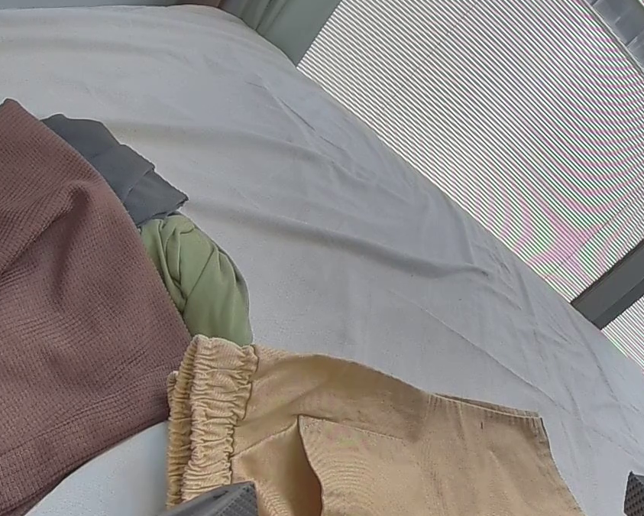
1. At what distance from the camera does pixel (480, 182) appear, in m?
approx. 1.186 m
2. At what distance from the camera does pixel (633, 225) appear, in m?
approx. 1.124 m
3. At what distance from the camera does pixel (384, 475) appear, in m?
approx. 0.255 m
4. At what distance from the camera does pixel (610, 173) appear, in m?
approx. 1.066 m
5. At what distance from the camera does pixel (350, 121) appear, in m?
approx. 0.997 m
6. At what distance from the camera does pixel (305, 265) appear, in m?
approx. 0.449 m
